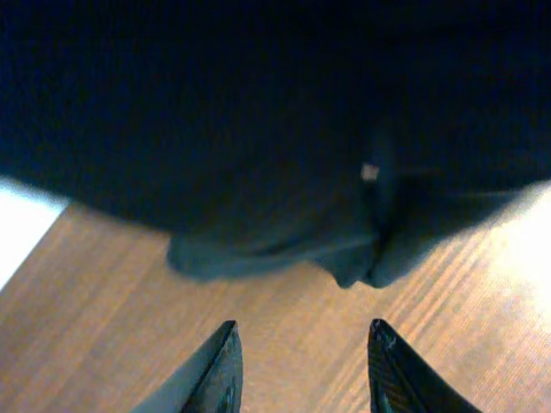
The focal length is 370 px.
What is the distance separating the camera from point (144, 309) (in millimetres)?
425

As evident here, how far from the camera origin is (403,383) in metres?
0.06

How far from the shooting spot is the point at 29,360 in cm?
45.5

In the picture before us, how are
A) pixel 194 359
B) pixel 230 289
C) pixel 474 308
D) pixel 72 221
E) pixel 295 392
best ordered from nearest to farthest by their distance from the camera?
pixel 194 359, pixel 474 308, pixel 295 392, pixel 230 289, pixel 72 221

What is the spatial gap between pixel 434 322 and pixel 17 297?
483 mm

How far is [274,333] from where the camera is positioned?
37.6cm

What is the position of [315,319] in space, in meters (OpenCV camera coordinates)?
(0.040, 0.112, 0.367)

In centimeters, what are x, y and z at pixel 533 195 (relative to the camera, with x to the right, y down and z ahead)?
(24.3, -1.0, 33.0)

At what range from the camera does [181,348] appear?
1.320 feet

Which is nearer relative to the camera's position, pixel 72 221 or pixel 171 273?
pixel 171 273

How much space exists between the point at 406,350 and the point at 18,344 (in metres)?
0.53

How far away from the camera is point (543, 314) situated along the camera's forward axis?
1.011ft

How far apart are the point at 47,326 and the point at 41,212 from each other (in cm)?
13.4

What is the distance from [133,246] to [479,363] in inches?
14.98

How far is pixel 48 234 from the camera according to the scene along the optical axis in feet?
1.59

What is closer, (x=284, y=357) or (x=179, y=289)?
(x=284, y=357)

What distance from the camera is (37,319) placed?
46.4 cm
